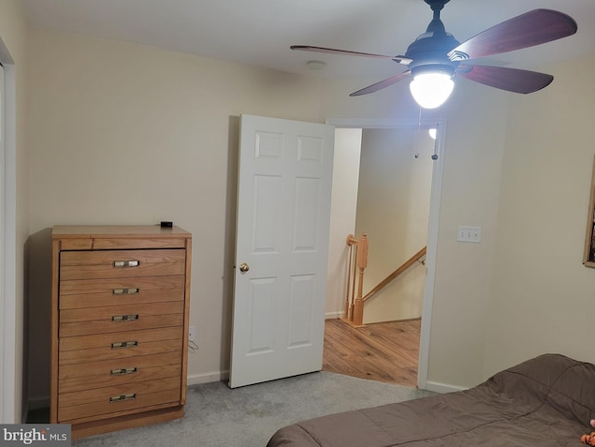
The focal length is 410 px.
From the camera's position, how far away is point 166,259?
7.97 feet

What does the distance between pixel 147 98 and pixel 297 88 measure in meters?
1.11

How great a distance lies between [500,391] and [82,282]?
7.38ft

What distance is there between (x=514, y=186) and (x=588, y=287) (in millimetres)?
778

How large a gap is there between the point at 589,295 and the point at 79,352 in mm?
2854

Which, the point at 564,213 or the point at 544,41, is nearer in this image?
the point at 544,41

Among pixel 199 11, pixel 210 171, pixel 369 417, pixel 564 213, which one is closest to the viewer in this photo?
pixel 369 417

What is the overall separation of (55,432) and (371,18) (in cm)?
268

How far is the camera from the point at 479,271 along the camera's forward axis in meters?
2.96

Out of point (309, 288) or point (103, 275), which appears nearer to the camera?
point (103, 275)

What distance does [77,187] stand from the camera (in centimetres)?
259

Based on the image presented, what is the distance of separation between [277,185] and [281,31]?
107cm

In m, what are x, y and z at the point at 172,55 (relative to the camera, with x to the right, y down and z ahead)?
(-0.84, -1.12, 2.78)

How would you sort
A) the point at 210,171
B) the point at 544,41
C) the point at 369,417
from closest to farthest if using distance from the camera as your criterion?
the point at 544,41, the point at 369,417, the point at 210,171

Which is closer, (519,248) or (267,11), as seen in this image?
(267,11)

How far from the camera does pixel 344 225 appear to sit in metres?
4.82

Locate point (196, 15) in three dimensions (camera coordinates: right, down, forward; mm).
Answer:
(-525, -1084, 2165)

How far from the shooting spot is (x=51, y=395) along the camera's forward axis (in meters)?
2.22

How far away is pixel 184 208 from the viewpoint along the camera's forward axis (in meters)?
2.90

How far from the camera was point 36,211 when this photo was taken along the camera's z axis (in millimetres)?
2496

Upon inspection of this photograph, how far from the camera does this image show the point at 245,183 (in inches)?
115

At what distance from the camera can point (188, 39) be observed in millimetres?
2544

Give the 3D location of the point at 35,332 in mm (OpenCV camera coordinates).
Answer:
(-1602, 663, 2534)
